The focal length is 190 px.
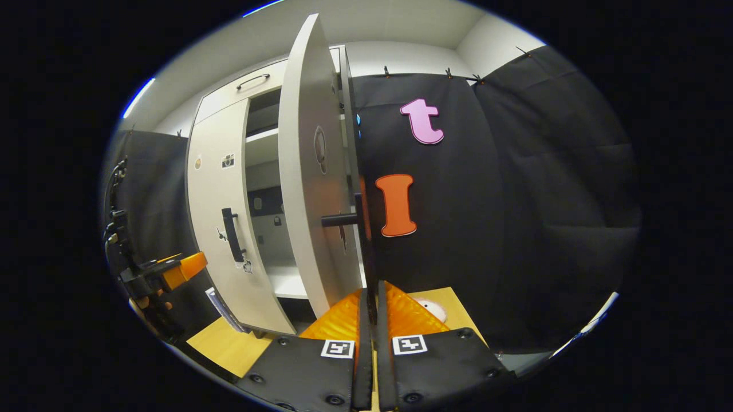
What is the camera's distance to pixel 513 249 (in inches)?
29.45

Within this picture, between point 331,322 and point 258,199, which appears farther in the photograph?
point 258,199

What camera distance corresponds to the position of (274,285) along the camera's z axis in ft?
1.470

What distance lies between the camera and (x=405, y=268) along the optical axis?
2.858ft

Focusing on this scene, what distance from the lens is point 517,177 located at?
27.08 inches

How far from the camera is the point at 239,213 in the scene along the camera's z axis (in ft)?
1.039

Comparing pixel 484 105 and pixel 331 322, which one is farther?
pixel 484 105

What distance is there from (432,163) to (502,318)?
1.244 meters

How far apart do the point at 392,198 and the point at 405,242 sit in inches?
9.67

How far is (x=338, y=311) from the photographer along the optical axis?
100 mm

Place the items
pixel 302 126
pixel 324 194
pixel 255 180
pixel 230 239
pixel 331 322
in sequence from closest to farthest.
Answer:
pixel 331 322, pixel 302 126, pixel 324 194, pixel 230 239, pixel 255 180

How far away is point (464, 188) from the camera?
812 millimetres

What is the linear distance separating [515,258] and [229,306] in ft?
4.140

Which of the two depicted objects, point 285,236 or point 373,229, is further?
point 373,229

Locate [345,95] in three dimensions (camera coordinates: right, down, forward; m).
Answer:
(-0.051, -0.294, 0.337)

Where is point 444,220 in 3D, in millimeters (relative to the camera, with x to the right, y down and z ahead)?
(374, 53, 834)

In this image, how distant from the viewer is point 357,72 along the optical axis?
83.8 centimetres

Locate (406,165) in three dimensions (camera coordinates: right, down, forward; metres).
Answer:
(0.181, -0.239, 0.824)

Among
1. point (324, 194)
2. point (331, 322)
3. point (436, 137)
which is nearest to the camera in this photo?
point (331, 322)

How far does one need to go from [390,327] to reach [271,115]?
2.412 ft

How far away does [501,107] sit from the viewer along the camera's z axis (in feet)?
2.130

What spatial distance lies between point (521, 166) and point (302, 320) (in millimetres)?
1209

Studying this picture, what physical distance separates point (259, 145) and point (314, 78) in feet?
1.165
